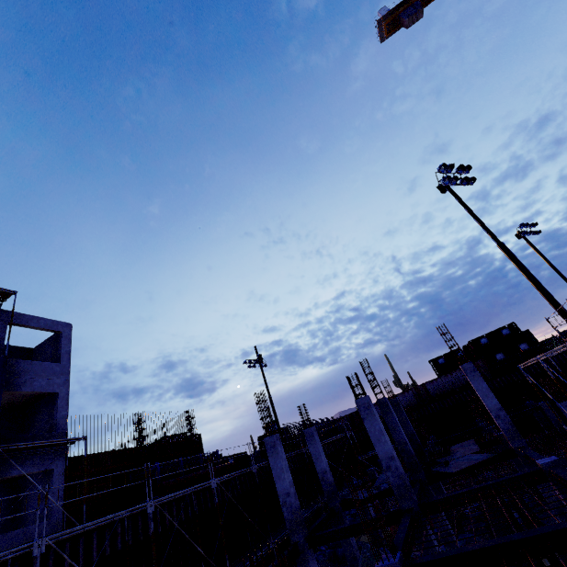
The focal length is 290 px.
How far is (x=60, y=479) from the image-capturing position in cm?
1524

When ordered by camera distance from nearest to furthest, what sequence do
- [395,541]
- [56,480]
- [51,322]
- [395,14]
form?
1. [395,541]
2. [56,480]
3. [51,322]
4. [395,14]

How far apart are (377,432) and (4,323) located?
2065 centimetres

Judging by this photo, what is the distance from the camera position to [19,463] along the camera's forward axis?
14.2 meters

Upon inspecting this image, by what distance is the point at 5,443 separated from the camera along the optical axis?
14088 mm

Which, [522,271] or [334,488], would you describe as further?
[334,488]

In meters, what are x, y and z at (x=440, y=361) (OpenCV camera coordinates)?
(23.56, 11.71, 44.33)

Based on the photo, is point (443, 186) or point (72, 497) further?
point (443, 186)

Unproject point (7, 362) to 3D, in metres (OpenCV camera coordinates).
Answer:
(-14.93, 4.29, 15.79)

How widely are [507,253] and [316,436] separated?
15.4 metres

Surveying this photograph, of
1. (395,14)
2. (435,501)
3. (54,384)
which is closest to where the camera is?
(435,501)

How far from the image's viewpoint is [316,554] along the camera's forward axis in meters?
21.9

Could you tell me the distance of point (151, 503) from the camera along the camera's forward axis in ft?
39.4

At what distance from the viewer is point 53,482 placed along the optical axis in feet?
49.0

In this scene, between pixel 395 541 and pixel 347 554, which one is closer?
pixel 395 541

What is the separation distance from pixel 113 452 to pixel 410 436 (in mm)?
19387

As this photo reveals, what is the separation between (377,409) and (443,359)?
12.7 meters

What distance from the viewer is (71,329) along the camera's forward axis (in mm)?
19931

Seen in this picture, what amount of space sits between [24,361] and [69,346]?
2696mm

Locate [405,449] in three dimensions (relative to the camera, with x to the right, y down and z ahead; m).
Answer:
(6.61, 8.99, 15.97)

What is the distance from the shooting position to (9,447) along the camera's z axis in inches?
507

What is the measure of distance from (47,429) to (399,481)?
19268mm

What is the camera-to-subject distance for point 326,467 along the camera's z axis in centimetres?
1759
